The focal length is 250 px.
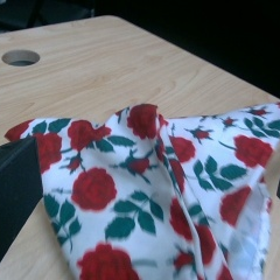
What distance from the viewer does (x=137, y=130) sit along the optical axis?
0.637 ft

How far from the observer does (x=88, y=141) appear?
19.9cm

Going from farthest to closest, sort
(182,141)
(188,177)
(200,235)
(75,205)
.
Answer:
(182,141) > (188,177) > (75,205) > (200,235)

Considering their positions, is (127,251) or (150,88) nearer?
(127,251)

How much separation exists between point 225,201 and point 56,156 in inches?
5.23

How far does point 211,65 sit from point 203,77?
5.3cm

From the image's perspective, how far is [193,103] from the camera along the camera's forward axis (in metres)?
0.335

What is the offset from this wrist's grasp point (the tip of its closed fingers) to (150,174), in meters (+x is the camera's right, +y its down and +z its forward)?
(0.000, 0.017, 0.067)

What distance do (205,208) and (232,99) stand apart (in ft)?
0.720

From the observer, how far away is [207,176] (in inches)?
7.98

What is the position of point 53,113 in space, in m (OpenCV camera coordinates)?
(-0.095, -0.029, 0.276)

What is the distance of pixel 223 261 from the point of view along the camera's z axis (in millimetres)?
149

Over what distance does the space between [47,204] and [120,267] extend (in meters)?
0.067

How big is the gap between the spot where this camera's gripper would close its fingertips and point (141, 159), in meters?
0.071

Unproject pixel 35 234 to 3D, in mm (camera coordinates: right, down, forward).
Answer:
(-74, 67, 178)

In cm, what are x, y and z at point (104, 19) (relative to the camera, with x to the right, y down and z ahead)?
(-7.2, -24.4, 51.0)

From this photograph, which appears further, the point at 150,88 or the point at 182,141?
the point at 150,88

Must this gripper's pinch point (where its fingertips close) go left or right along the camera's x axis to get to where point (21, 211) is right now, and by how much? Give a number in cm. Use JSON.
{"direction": "left", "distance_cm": 4.5}

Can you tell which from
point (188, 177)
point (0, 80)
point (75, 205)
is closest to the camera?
point (75, 205)

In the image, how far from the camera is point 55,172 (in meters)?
0.189

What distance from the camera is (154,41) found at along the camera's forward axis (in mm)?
466

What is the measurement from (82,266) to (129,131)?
3.89 inches

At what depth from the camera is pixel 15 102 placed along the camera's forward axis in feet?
0.921

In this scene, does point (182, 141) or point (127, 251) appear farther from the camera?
point (182, 141)

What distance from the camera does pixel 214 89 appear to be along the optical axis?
37.1cm

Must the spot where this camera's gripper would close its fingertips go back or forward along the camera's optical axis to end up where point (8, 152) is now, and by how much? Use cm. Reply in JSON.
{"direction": "back", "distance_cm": 3.7}

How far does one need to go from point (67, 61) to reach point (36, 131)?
0.192 meters
